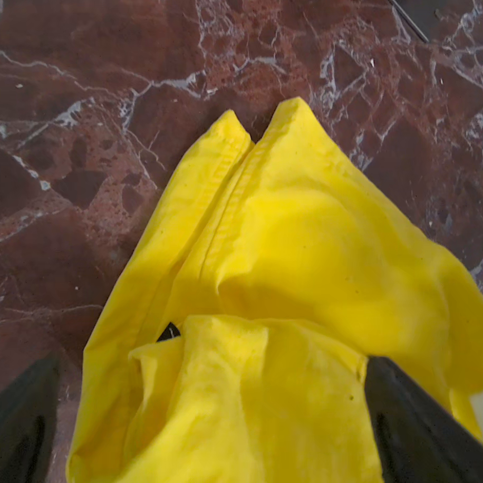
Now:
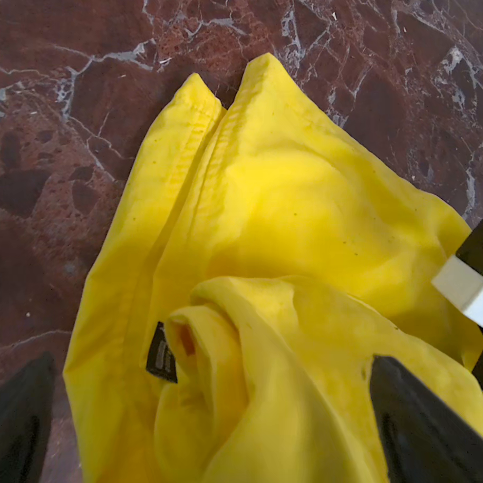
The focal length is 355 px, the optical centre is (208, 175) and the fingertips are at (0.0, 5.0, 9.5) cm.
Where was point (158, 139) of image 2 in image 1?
[191, 165]
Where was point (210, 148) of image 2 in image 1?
[235, 178]
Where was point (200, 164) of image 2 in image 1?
[225, 191]
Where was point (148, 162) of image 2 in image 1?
[181, 184]
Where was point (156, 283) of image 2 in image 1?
[175, 288]
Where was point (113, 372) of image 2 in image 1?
[122, 358]
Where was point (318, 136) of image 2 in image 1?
[336, 177]
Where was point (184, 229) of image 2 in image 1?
[204, 246]
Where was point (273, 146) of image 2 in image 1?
[292, 182]
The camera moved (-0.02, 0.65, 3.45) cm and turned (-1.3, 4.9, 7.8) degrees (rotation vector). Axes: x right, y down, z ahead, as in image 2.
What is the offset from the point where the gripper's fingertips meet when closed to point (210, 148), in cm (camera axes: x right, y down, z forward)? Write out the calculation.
Same point in image 1: (235, 178)
Lens distortion: small, but non-square pixels can throw off triangulation
Depth ~ 22.4 cm
Right of the camera = (x - centre x) * depth / focal length = (210 - 208) * 22.4 / 355 = 0.1 cm
Down from the camera = (y - centre y) * depth / focal length = (148 - 175) * 22.4 / 355 = -1.7 cm
Offset = (right, down, depth) - fingertips = (0.1, -1.7, 22.4) - (0.0, 5.0, 9.5) = (0.1, -6.7, 12.9) cm
Would the fingertips close on that exact spot? no
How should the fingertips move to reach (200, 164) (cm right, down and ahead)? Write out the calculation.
Same point in image 1: (225, 191)
Lens distortion: small, but non-square pixels can throw off triangulation
Depth ~ 21.9 cm
Right of the camera = (x - centre x) * depth / focal length = (200 - 208) * 21.9 / 355 = -0.5 cm
Down from the camera = (y - centre y) * depth / focal length = (164 - 175) * 21.9 / 355 = -0.7 cm
Offset = (right, down, depth) - fingertips = (-0.5, -0.7, 21.9) - (0.0, 5.0, 9.5) = (-0.5, -5.7, 12.4) cm
Would the fingertips close on that exact spot? no
